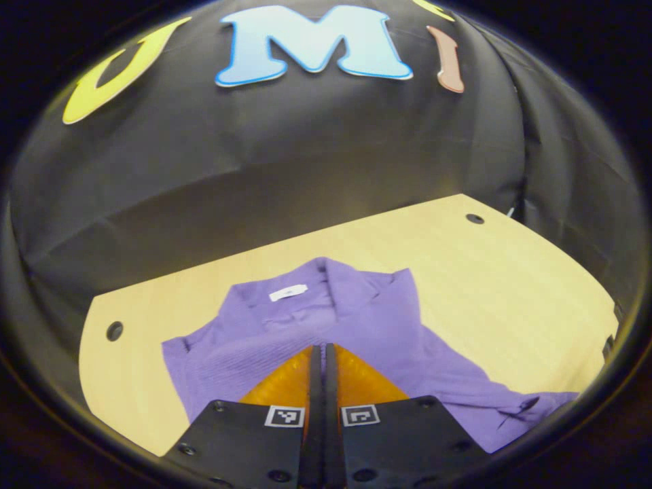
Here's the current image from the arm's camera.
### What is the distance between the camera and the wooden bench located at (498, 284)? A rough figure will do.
around 28 centimeters

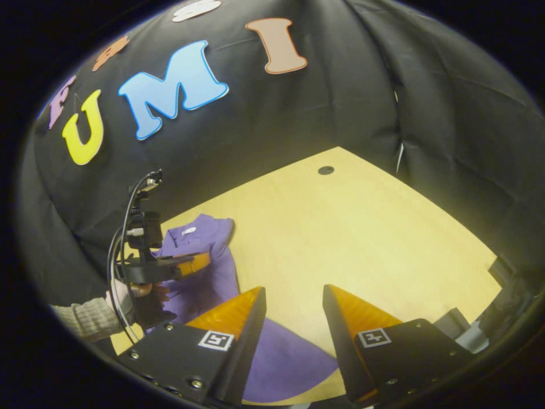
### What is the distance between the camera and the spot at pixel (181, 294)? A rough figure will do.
around 36 centimeters

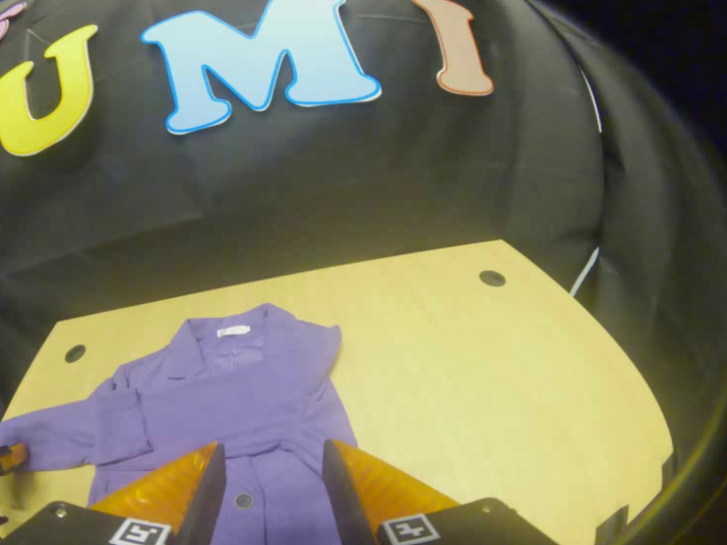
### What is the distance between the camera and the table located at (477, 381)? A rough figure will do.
around 39 centimeters

